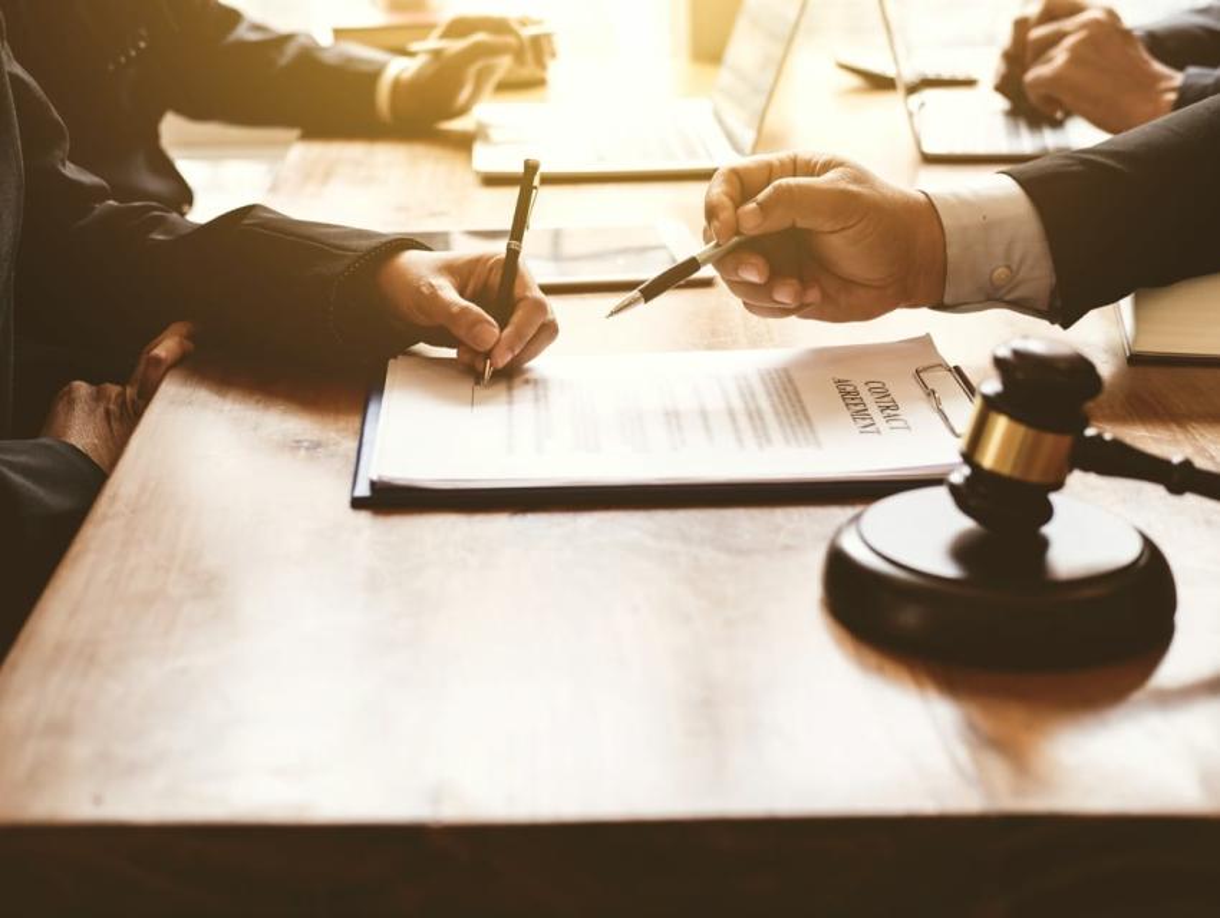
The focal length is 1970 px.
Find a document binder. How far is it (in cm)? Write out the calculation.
Pixel: (372, 492)
Edges: (350, 497), (958, 436)
Apparent span = √((958 − 350)² + (497 − 436)²) = 611 px
True span ≈ 29.0 cm
Depth = focal length × true span ÷ apparent span = 1970 × 29.0 ÷ 611 = 93.5 cm
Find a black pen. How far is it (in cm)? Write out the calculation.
Pixel: (514, 251)
Edges: (485, 383), (534, 159)
Apparent span = √((534 − 485)² + (383 − 159)²) = 229 px
True span ≈ 12.9 cm
Depth = focal length × true span ÷ apparent span = 1970 × 12.9 ÷ 229 = 111.0 cm
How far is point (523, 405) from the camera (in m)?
1.02
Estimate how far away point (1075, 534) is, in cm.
85.3
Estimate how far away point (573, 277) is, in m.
1.22
